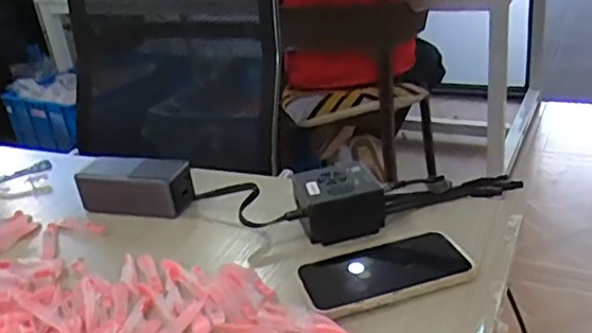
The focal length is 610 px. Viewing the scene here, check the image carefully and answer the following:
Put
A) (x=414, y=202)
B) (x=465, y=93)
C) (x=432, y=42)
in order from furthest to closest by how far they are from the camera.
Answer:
(x=465, y=93), (x=432, y=42), (x=414, y=202)

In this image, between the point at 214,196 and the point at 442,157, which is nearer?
the point at 214,196

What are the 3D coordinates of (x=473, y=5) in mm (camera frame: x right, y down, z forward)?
(469, -424, 1618)

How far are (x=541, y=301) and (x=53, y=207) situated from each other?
4.207 feet

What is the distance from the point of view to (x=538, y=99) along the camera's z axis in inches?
106.27

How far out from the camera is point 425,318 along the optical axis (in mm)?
484

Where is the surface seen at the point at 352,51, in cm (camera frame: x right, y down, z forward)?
(14.4, -29.2, 155.6)

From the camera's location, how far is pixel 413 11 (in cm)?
151.9

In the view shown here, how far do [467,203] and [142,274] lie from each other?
1.069ft

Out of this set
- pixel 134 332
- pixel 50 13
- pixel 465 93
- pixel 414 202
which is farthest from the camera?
pixel 465 93

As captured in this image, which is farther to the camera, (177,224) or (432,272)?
(177,224)

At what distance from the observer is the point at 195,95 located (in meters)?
2.022

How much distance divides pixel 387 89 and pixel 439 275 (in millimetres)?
1143

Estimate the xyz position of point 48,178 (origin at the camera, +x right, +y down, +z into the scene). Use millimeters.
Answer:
(-317, 16, 784)

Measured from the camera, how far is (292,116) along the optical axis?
63.80 inches

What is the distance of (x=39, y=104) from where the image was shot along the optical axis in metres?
2.133

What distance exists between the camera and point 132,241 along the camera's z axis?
2.173 ft

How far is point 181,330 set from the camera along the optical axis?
49.7cm

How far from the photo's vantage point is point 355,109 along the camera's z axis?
1.609m

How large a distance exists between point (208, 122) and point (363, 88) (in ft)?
1.948

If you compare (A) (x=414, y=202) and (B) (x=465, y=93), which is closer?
(A) (x=414, y=202)

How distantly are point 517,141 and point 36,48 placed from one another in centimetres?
206.6

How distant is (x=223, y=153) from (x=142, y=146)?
0.266 meters
